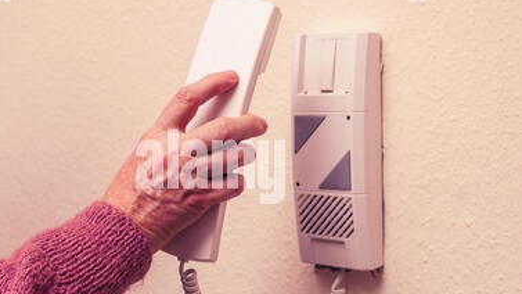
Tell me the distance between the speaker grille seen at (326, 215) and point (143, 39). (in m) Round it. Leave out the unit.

0.27

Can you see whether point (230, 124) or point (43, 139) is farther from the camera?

point (43, 139)

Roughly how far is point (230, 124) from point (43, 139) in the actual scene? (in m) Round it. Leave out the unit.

0.35

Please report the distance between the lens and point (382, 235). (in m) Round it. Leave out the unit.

0.86

